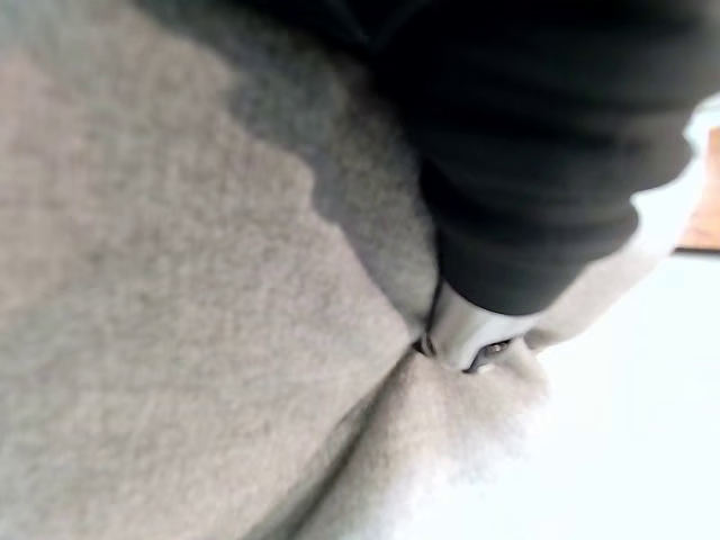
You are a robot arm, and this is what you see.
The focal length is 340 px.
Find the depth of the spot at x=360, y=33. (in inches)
Depth: 2.2 in.
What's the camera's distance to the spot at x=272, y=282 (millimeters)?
The camera is 69 mm from the spot at x=272, y=282.
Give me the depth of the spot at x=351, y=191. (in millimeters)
70 mm.
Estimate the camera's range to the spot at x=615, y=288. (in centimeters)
It's about 12.0 cm away.
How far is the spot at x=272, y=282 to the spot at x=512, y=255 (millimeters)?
~51 mm
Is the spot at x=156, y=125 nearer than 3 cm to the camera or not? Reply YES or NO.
NO
